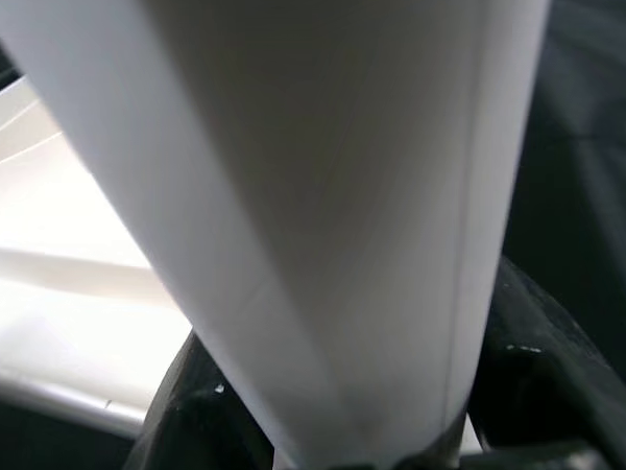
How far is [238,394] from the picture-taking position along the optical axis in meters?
0.062

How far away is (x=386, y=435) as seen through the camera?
0.199 ft

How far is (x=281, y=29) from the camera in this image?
0.132 ft

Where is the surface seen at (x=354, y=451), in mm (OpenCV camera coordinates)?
(6, 32, 62)

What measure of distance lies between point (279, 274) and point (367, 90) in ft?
0.083

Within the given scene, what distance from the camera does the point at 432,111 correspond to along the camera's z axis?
47 millimetres

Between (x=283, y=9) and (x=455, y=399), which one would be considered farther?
(x=455, y=399)

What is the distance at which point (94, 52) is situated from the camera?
0.044 metres

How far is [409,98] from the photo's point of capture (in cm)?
4.6

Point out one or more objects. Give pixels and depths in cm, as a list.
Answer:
- leg (322, 190): 4.9 cm

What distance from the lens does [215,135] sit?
0.046 meters

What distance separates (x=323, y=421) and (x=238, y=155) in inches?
1.53

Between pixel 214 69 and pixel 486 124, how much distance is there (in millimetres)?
33

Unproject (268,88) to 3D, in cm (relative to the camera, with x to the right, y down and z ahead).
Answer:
(-0.5, -1.5, 4.3)

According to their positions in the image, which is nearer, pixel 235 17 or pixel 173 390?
pixel 235 17

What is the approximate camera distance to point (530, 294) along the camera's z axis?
0.067m
